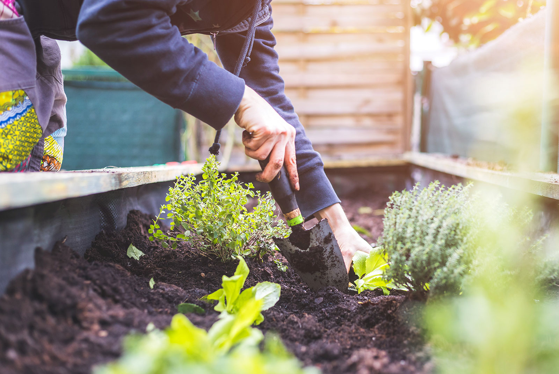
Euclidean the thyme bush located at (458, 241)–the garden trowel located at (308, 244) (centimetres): 28.2
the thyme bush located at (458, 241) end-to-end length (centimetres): 26.0
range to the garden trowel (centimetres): 87.9
